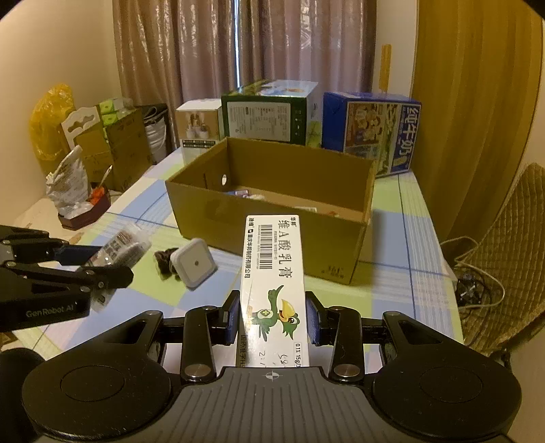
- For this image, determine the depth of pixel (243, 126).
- About 22.3 in.
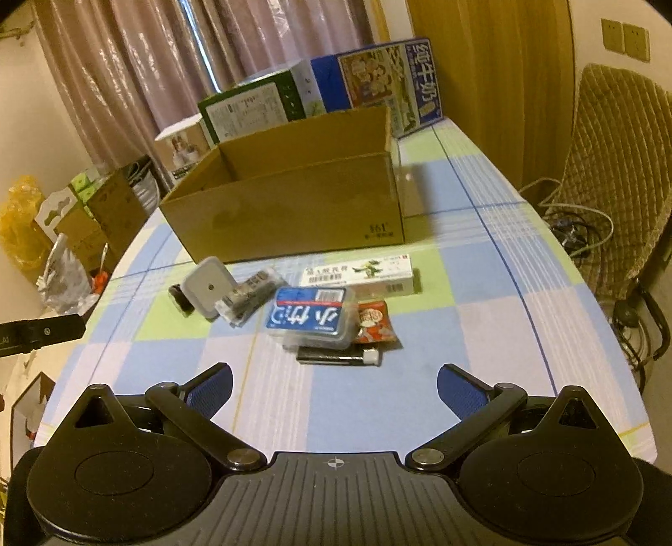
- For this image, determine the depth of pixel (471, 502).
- About 1.6 in.
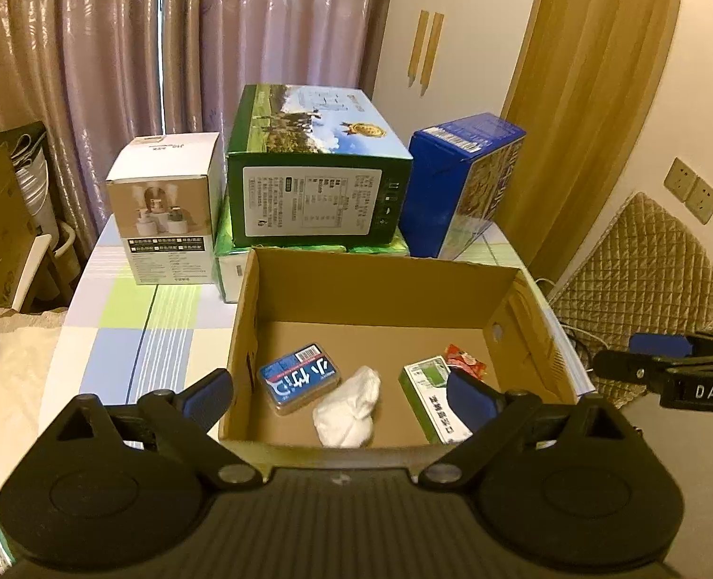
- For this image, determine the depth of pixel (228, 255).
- About 16.1 in.
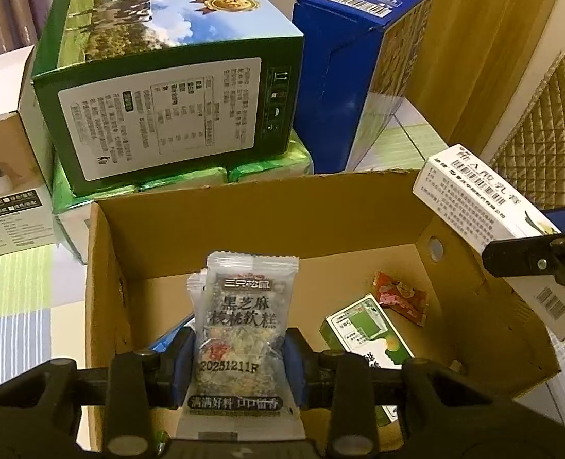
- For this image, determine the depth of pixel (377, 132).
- About 20.8 in.
